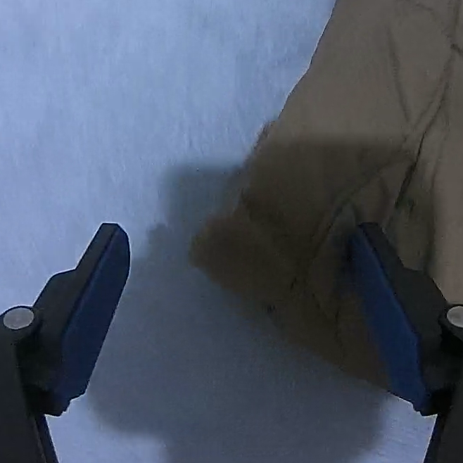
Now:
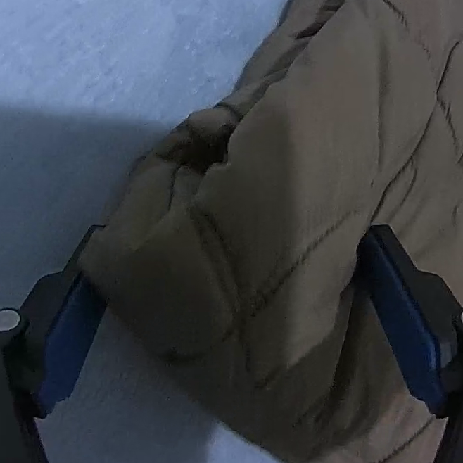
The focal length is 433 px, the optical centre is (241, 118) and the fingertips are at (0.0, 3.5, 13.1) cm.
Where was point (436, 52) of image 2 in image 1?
[441, 6]
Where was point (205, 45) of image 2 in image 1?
[269, 67]
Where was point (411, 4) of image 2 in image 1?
out of view
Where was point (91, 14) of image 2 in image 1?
[168, 77]
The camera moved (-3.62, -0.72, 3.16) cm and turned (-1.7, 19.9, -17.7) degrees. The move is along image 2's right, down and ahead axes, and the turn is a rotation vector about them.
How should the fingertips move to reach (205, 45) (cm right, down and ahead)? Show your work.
In image 1: (269, 67)
Lens distortion: small
Without the rotation = (269, 67) rotated by (1.7, -19.9, 17.7) degrees = (135, 40)
Disparity in x = 135 - 205 = -70 px
Pixels from centre = 135 - 241 = -106 px
Depth = (focal length * move right - pixels from centre * move ahead) / disparity = (433 * (-3.62) - (-106) * 3.16) / (-70) = (-1567.46 - (-334.96)) / (-70) = -1232.5 / (-70) = 17.6 cm
Right of the camera = (x - centre x) * depth / focal length = (205 - 241) * 17.6 / 433 = -1.5 cm
Down from the camera = (y - centre y) * depth / focal length = (45 - 118) * 17.6 / 433 = -3.0 cm
Offset = (right, down, depth) - fingertips = (-1.5, -3.0, 17.6) - (0.0, 3.5, 13.1) = (-1.5, -6.5, 4.5) cm
Between the fingers? no
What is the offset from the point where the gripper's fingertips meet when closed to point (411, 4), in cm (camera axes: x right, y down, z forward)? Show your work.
In image 1: out of view, so can't triangulate
Depth by eye ~ 14.5 cm
Right of the camera ~ 6.2 cm
Down from the camera ~ -4.1 cm
Offset = (right, down, depth) - fingertips = (6.2, -4.1, 14.5) - (0.0, 3.5, 13.1) = (6.2, -7.6, 1.4) cm
Between the fingers? no
